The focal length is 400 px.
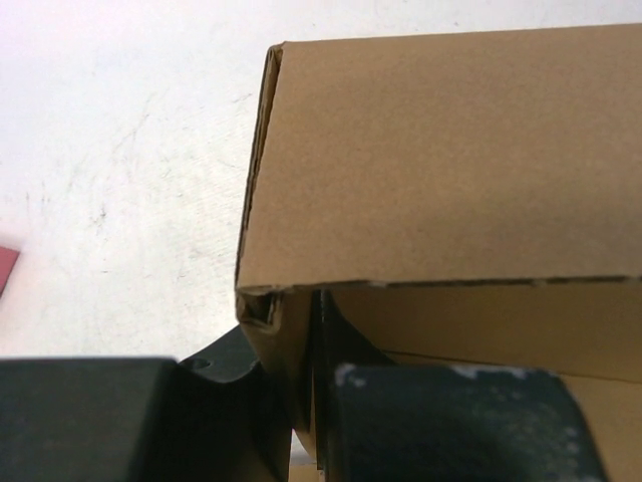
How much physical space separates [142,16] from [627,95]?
0.394m

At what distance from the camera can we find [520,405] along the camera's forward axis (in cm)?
3.2

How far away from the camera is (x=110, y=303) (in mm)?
284

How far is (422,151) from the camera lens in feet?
0.204

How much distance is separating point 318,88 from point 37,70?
40.7cm

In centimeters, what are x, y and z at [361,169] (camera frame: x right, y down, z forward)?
(0.7, -1.2, 6.1)

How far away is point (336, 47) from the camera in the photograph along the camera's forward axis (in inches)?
3.11

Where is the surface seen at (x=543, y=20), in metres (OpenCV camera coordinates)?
(0.155, -0.155, 0.269)

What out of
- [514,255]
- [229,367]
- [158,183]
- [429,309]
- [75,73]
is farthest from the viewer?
[75,73]

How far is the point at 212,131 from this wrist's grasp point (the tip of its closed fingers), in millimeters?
201

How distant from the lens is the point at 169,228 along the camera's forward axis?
28.9 cm

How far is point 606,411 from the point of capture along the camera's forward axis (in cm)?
19.9

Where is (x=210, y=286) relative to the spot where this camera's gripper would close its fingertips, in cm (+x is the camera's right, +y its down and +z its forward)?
(-7.0, 1.1, 12.2)

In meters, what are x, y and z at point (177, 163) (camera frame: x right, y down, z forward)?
(-0.109, -0.063, 0.302)

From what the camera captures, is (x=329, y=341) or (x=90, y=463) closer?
(x=90, y=463)

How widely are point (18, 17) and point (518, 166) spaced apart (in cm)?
50.2

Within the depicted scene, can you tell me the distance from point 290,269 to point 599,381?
0.218m

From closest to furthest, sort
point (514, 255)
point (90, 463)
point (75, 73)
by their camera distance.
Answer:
point (90, 463) < point (514, 255) < point (75, 73)

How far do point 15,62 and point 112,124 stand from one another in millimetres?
141

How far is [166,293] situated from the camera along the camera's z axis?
0.910 ft

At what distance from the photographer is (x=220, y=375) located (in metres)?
0.039

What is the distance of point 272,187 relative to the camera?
0.201 feet

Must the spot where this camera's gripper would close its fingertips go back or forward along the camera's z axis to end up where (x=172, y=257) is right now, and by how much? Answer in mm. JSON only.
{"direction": "forward", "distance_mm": 134}

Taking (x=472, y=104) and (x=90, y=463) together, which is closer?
(x=90, y=463)

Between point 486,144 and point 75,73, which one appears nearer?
point 486,144

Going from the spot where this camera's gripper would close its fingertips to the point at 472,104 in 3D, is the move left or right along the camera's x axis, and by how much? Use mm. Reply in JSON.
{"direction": "right", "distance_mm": 31}

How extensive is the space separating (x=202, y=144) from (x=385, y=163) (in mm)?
268
